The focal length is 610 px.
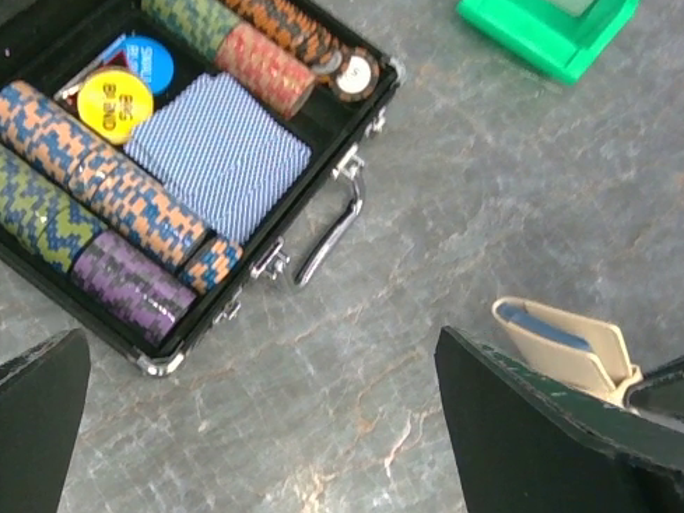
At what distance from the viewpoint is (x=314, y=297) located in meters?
0.42

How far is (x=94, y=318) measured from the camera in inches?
13.20

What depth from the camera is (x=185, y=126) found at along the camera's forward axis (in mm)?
407

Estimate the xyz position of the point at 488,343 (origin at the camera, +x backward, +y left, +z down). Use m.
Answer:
(-0.455, -0.105, 0.063)

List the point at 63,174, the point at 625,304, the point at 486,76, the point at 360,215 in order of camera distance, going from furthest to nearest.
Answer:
the point at 486,76
the point at 625,304
the point at 360,215
the point at 63,174

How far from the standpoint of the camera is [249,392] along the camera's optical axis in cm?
38.3

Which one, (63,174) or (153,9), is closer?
(63,174)

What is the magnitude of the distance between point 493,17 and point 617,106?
6.10 inches

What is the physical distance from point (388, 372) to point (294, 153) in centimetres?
16.6

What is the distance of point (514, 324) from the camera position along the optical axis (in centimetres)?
41.4

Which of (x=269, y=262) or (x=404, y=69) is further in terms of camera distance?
(x=404, y=69)

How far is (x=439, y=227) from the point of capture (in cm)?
47.8

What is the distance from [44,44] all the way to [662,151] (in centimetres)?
53.1

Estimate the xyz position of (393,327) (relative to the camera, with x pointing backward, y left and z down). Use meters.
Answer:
(-0.434, -0.035, 0.050)

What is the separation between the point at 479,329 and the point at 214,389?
0.653 feet

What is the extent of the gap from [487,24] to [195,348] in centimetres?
36.9

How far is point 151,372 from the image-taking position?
1.102 feet

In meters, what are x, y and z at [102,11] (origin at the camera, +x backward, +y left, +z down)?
(-0.407, 0.166, -0.171)

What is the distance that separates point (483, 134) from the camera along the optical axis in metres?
0.53

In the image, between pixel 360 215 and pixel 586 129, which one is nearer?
pixel 360 215

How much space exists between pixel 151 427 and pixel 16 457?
0.894 ft

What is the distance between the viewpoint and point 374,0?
543mm

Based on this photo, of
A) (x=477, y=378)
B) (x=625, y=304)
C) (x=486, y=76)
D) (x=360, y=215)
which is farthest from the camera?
(x=486, y=76)
